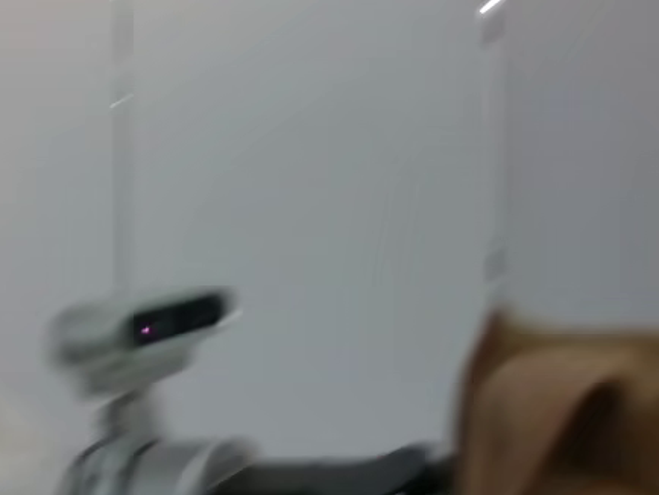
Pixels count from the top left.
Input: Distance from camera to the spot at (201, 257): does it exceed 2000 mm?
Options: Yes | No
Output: No
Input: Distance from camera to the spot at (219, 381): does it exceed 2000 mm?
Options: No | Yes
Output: No
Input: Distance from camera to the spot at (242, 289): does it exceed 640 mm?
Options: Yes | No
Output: Yes
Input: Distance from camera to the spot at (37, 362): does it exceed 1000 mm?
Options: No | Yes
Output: No
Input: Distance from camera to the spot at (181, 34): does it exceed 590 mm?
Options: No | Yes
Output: Yes
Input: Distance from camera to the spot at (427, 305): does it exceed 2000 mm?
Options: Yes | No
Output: No
